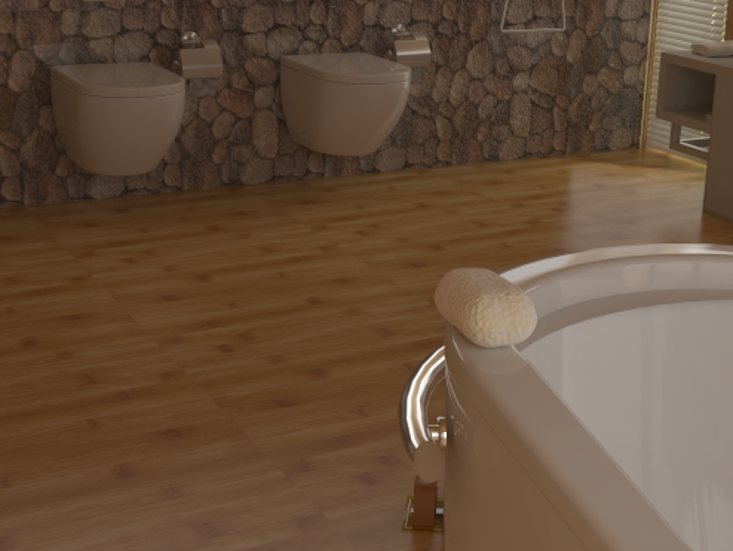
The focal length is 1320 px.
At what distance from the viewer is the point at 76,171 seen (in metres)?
4.85

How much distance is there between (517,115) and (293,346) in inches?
95.5

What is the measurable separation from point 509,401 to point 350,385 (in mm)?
1768

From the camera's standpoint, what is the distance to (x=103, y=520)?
8.72ft

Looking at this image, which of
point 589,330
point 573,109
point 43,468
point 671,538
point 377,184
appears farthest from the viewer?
point 573,109

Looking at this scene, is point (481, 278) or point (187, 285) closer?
point (481, 278)

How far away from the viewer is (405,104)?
4.92 meters

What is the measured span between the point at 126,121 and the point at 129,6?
599 mm

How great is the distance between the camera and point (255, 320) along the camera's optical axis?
3.76 m

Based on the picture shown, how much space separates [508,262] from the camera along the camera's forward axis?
434 cm

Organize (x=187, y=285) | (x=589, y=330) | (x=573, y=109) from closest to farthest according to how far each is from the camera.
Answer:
(x=589, y=330), (x=187, y=285), (x=573, y=109)

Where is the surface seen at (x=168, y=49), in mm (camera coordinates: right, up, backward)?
(-729, 833, -4868)

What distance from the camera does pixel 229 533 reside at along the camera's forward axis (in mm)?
2614

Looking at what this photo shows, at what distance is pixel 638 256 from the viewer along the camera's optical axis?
209cm

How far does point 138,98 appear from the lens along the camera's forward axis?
14.2 feet

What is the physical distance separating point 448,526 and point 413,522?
2.87ft

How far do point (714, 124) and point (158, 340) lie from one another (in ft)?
7.87

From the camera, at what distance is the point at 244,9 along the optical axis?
495 cm

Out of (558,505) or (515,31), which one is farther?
(515,31)

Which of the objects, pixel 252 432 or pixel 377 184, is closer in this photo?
pixel 252 432

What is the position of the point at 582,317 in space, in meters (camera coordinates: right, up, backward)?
(0.32, -0.06, -1.97)

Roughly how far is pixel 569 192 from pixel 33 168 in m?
2.06

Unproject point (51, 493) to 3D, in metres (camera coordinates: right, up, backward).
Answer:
(-0.65, -0.45, -2.76)
